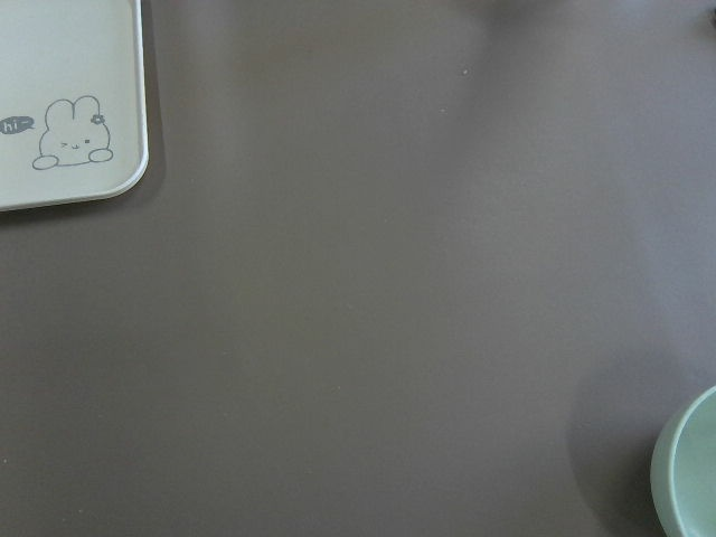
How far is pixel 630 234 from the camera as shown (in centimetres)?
40.6

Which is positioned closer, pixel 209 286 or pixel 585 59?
pixel 209 286

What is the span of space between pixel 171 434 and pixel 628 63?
0.479m

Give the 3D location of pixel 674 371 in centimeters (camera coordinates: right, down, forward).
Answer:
(22.6, 7.2, 37.3)

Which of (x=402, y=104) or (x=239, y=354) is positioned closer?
(x=239, y=354)

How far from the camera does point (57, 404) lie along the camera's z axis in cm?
34.4

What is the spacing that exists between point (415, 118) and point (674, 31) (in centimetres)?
26.4

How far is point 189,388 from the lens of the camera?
352 millimetres

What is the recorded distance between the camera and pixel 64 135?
15.99 inches

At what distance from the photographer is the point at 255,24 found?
0.452 metres

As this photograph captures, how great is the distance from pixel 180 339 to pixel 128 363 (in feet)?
0.123

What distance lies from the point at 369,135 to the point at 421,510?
0.280 m

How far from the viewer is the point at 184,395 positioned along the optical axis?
350mm

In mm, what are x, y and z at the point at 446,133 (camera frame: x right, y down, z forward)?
(72, -113, 427)

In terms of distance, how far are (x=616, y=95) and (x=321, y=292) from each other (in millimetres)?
308

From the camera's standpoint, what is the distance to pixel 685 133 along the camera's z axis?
1.440 feet

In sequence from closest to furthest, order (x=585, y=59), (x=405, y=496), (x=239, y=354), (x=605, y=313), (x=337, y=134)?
(x=405, y=496)
(x=239, y=354)
(x=605, y=313)
(x=337, y=134)
(x=585, y=59)

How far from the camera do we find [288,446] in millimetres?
343

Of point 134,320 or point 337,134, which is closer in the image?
point 134,320

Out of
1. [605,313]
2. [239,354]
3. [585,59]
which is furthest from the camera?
[585,59]

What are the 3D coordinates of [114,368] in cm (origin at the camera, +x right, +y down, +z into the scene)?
(-16.6, 6.6, 35.3)

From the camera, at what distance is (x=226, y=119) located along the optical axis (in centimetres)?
42.0
